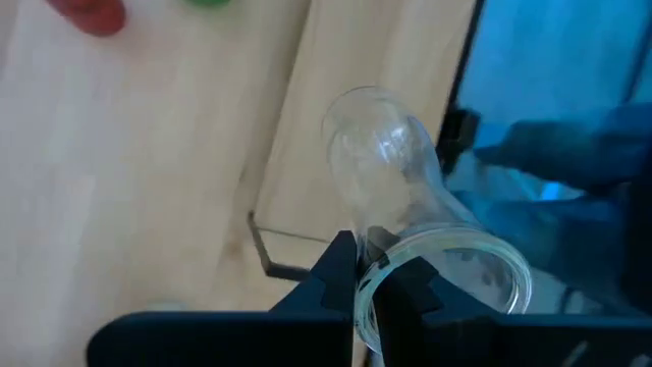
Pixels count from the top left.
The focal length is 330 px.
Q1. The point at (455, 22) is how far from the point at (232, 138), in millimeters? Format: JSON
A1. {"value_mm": 312}

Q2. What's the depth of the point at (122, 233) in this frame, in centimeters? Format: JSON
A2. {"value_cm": 36}

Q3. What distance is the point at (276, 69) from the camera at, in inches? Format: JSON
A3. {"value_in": 15}

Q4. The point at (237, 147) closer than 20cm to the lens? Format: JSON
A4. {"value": false}

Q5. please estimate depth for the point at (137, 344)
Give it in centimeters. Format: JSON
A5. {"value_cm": 4}

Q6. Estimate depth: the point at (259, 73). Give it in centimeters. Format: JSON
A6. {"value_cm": 39}

